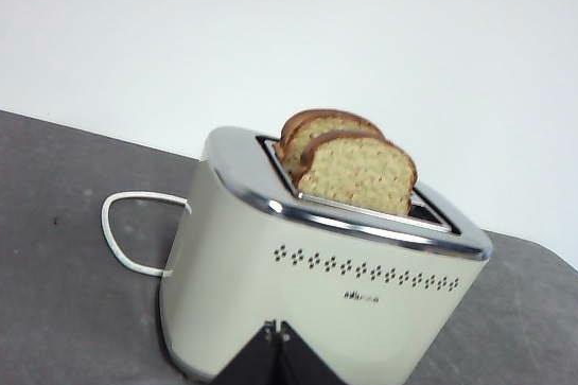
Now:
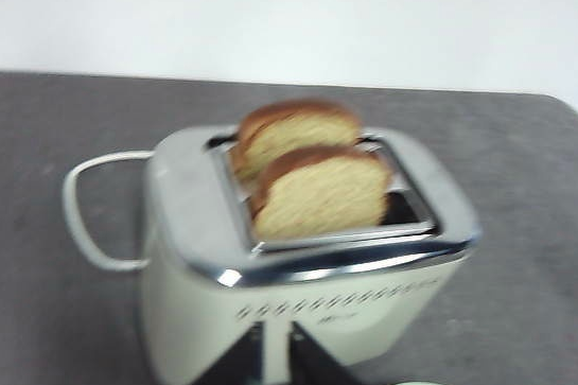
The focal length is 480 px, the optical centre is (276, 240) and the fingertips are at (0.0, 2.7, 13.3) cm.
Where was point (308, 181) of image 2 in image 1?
[345, 157]
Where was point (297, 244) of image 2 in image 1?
[333, 204]
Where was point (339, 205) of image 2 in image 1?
[369, 192]
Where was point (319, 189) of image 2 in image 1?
[353, 168]
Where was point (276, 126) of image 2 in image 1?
[317, 123]
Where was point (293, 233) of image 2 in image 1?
[329, 199]
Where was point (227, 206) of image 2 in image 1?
[273, 167]
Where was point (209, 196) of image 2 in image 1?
[259, 158]
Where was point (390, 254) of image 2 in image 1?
[415, 233]
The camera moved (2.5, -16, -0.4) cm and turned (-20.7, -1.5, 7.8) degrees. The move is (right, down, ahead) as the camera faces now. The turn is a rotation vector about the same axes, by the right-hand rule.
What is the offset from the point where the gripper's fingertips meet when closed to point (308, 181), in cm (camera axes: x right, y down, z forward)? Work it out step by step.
Same point in image 1: (345, 157)
Lens distortion: small
Corrected for the turn = (345, 157) rotated by (20.7, 1.5, -7.8) degrees = (342, -55)
Disparity in y = -55 - 181 = -236 px
Pixels from centre = -55 - 240 = -295 px
Depth = (focal length × move down - pixels from centre × move ahead) / disparity = (480 × (-16) - (-295) × (-0.4)) / (-236) = (-7680 - 118) / (-236) = -7798 / (-236) = 33.0 cm
Right of the camera = (x - centre x) × depth / focal length = (308 - 276) × 33.0 / 480 = 2.2 cm
Down from the camera = (y - centre y) × depth / focal length = (181 - 240) × 33.0 / 480 = -4.1 cm
From the fingertips = (right, down, depth) - fingertips = (2.2, -4.1, 33.0) - (0.0, 2.7, 13.3) = (2.2, -6.8, 19.7) cm
Between the fingers? no
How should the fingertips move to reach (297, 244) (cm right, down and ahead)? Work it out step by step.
Same point in image 1: (333, 204)
Lens distortion: small
Corrected for the turn = (333, 204) rotated by (20.7, 1.5, -7.8) degrees = (334, 7)
Disparity in y = 7 - 244 = -237 px
Pixels from centre = 7 - 240 = -233 px
Depth = (focal length × move down - pixels from centre × move ahead) / disparity = (480 × (-16) - (-233) × (-0.4)) / (-237) = (-7680 - 93.2) / (-237) = -7773.2 / (-237) = 32.8 cm
Right of the camera = (x - centre x) × depth / focal length = (297 - 276) × 32.8 / 480 = 1.4 cm
Down from the camera = (y - centre y) × depth / focal length = (244 - 240) × 32.8 / 480 = 0.3 cm
From the fingertips = (right, down, depth) - fingertips = (1.4, 0.3, 32.8) - (0.0, 2.7, 13.3) = (1.4, -2.4, 19.5) cm
Between the fingers? no
